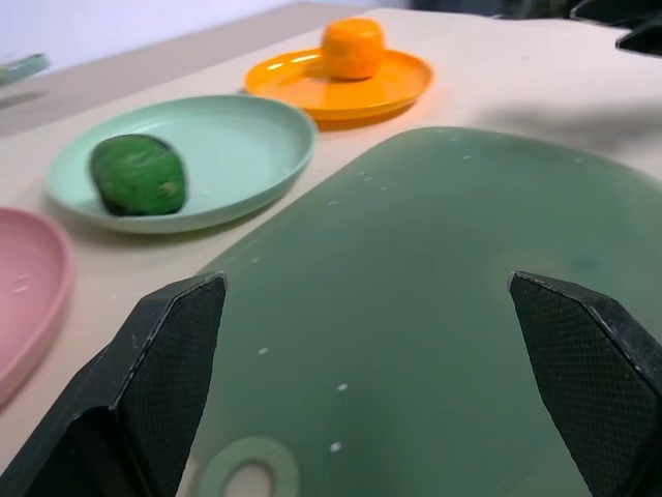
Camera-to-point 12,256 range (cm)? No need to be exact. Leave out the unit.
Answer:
23
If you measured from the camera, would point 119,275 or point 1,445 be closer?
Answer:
point 1,445
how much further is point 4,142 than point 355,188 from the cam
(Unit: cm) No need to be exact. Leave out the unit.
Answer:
10
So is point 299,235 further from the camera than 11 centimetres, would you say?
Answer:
Yep
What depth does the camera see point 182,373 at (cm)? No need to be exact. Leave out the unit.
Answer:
7
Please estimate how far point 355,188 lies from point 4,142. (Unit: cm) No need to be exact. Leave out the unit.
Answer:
35
